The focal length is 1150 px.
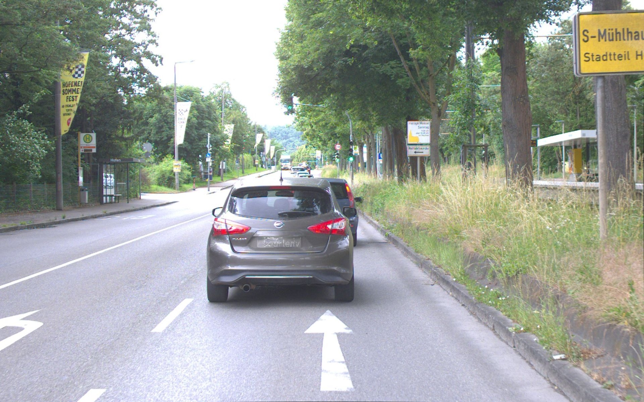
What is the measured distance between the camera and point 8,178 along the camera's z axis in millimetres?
42659

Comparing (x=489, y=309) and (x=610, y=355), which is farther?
(x=489, y=309)

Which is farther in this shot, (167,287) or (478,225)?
(478,225)

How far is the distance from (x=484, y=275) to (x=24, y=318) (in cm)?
605

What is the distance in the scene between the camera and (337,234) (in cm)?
1304

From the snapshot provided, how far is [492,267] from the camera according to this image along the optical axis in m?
14.9

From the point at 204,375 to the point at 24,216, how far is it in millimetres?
32620

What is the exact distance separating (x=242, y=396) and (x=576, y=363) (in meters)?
2.48

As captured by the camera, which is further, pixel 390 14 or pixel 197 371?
pixel 390 14

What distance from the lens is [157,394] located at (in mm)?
8205

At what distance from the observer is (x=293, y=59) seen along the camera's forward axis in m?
47.6

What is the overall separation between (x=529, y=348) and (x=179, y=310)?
4882 millimetres

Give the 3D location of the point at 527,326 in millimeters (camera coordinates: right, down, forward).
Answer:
(1889, 1170, 10447)

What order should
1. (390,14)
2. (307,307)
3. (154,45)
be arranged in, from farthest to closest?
(154,45)
(390,14)
(307,307)

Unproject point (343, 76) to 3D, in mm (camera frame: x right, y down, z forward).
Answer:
(978, -4993, 48080)

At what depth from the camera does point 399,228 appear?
1149 inches

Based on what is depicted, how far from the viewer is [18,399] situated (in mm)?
8001

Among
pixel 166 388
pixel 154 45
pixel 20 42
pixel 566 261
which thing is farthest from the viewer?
pixel 154 45

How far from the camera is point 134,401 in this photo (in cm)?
792

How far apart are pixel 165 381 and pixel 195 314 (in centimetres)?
420

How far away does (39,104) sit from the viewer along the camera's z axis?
167ft

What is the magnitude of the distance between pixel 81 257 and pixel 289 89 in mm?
25439

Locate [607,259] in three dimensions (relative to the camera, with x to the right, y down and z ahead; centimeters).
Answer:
(256, 56, 1025)
